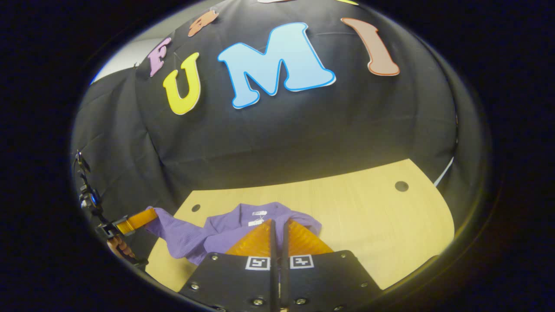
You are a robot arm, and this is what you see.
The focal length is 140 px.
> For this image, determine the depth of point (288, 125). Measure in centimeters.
Approx. 43.6 centimeters.
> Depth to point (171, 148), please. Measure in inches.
Approx. 24.5 inches.
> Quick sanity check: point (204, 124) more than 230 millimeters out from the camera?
Yes.
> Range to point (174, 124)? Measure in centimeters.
Approx. 53.9 centimeters.
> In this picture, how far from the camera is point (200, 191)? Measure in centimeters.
Approx. 64.6 centimeters.
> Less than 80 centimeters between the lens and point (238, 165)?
Yes.
